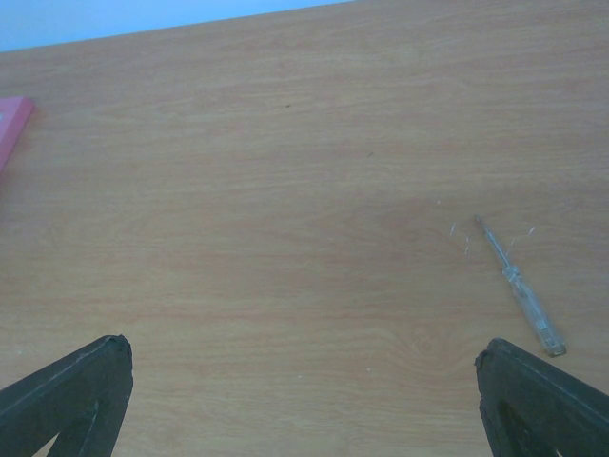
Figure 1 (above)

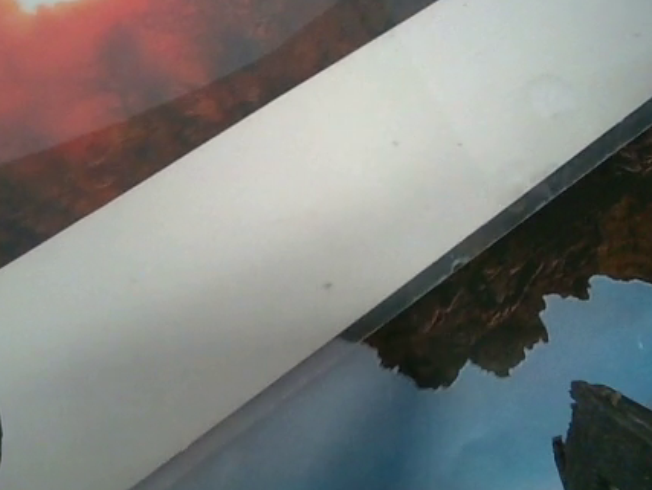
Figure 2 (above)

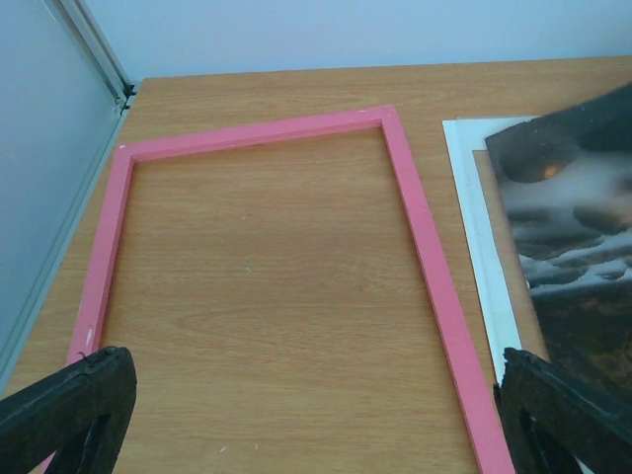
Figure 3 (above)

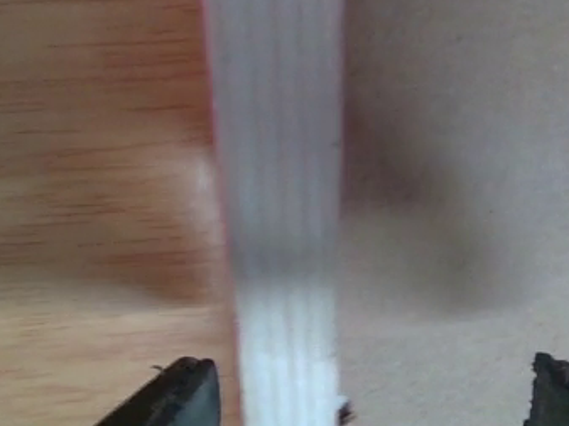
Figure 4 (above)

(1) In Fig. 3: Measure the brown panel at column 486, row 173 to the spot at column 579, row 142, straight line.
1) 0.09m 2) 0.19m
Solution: 1)
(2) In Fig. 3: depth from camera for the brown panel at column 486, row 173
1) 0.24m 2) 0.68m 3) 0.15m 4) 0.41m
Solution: 4)
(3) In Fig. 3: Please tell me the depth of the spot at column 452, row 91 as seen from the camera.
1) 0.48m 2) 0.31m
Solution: 1)
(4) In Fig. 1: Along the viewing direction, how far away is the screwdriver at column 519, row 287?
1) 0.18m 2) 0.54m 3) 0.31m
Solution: 3)
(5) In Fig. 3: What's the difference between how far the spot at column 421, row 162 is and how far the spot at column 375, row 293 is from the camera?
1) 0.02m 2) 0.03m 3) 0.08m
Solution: 3)
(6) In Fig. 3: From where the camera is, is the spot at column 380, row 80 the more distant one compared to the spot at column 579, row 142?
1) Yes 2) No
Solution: 1)
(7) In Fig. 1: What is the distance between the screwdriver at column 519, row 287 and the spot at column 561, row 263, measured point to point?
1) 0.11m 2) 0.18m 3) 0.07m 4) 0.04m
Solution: 4)
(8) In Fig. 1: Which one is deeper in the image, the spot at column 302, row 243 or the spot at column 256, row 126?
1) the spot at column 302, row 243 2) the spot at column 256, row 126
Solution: 2)
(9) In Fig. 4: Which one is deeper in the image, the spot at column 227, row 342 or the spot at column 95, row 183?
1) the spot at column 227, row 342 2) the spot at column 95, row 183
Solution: 1)
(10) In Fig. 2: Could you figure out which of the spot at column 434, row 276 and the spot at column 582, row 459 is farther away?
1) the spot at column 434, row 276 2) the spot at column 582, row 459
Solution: 1)
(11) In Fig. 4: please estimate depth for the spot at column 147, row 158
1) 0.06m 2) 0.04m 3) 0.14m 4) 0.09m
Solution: 4)
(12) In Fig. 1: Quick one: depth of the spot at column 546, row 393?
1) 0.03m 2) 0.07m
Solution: 2)
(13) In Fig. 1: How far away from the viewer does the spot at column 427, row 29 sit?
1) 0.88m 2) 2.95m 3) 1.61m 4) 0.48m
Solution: 4)
